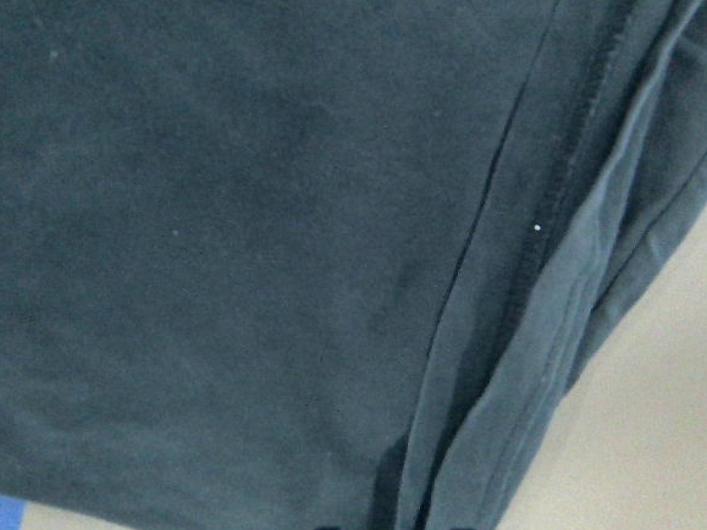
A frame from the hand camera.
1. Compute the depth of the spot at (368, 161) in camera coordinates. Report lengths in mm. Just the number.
154
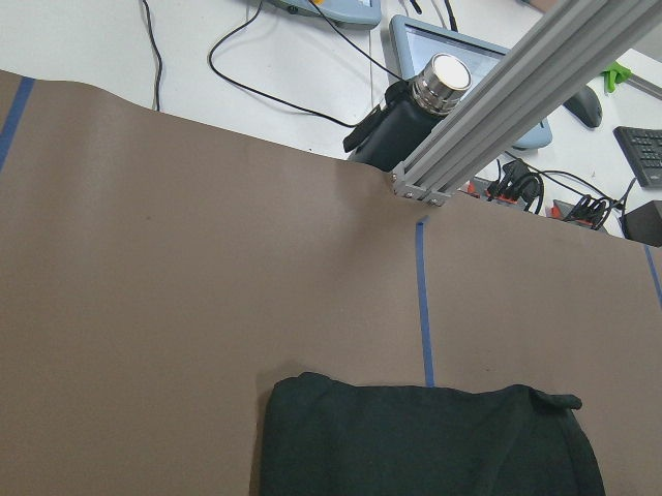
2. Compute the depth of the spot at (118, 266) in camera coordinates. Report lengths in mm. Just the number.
391
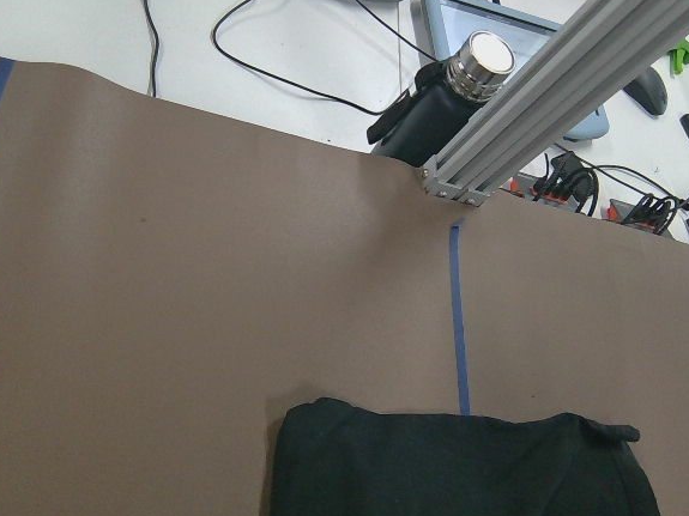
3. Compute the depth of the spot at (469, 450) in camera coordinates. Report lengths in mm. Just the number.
444
